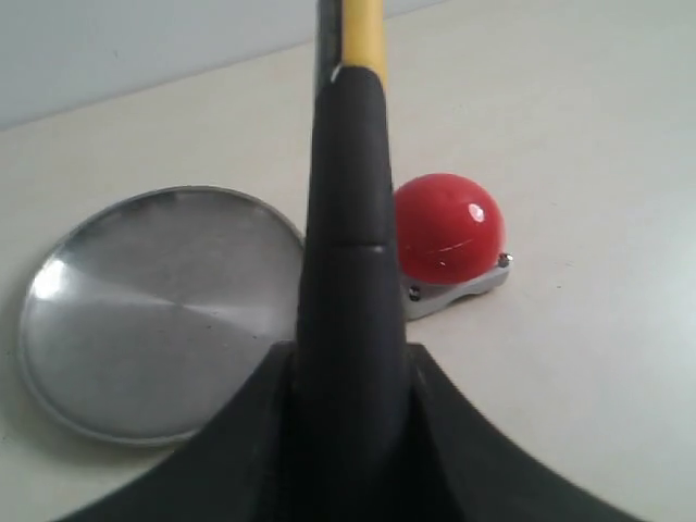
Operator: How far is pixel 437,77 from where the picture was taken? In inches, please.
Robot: 21.8 inches
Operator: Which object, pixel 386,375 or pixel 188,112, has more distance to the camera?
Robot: pixel 188,112
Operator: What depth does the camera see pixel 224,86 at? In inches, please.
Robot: 21.3 inches
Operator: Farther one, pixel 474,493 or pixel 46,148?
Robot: pixel 46,148
